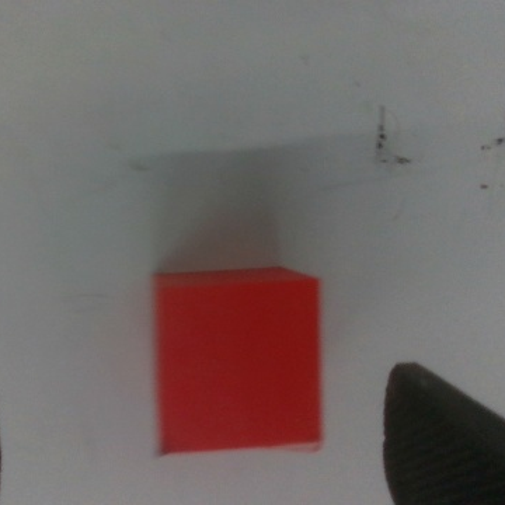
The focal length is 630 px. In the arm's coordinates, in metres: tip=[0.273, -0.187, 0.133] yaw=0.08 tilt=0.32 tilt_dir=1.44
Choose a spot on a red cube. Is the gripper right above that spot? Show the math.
Red cube: pixel (239, 362)
Going straight down, the gripper lands at: (178, 344)
Error right in the picture ≈ 0.017 m
Error up in the picture ≈ -0.006 m
Picture right, in the arm's axes = (cos(yaw), sin(yaw)) = (cos(0.08), sin(0.08)) = (0.997, 0.080)
Picture up, in the arm's axes = (-sin(yaw), cos(yaw)) = (-0.080, 0.997)
Move = error right × picture right + error up × picture up = 0.017 × (0.997, 0.080) + (-0.006) × (-0.080, 0.997) = (0.017, -0.005) m
Goal = tip + move = (0.273, -0.187) + (0.017, -0.005) = (0.290, -0.192) m
Length of the move = √(0.017² + (-0.005)²) = 0.018 m
Lined up (within 0.02 m)? 0.018 < 0.02, so yes
